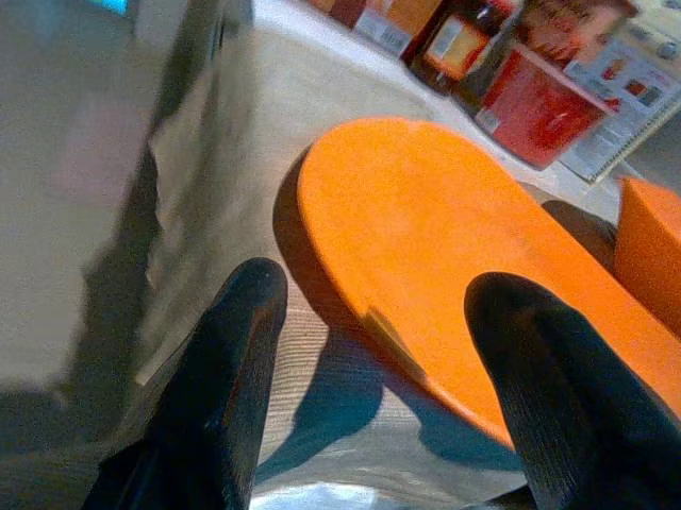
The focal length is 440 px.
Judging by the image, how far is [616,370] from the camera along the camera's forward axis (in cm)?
6.5

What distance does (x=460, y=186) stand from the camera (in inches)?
10.78

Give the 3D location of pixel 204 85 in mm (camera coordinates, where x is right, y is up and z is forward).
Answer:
(-112, 137, 345)

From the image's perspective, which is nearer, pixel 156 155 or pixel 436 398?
pixel 436 398

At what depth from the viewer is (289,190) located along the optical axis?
0.191 meters

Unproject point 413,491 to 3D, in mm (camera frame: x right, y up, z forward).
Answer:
(33, -114, 211)

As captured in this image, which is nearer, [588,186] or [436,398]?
[436,398]

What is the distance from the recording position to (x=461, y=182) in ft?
0.914

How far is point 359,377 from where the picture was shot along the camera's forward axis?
13.7 centimetres

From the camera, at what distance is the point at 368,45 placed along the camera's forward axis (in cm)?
46.0

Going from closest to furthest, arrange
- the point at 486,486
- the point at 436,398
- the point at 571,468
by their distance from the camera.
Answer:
1. the point at 571,468
2. the point at 436,398
3. the point at 486,486

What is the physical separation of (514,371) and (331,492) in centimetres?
15.1

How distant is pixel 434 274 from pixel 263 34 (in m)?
0.231

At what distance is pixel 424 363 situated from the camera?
13.7 cm

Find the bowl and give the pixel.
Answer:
(651,251)

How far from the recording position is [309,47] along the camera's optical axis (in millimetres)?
340

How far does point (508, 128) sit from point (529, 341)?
0.421 meters

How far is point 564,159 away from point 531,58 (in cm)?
20.3
